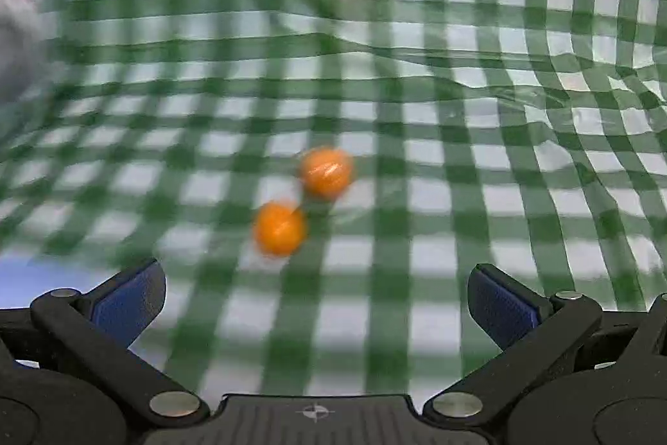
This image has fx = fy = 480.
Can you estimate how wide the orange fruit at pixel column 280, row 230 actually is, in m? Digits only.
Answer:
0.036
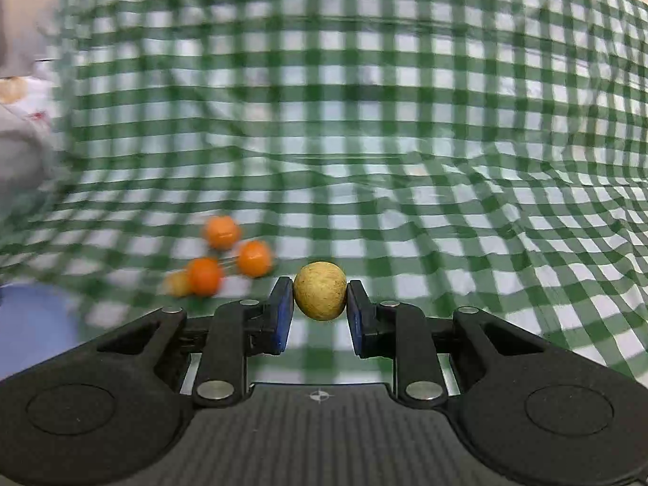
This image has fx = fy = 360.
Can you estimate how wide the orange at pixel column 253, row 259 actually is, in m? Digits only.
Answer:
0.036
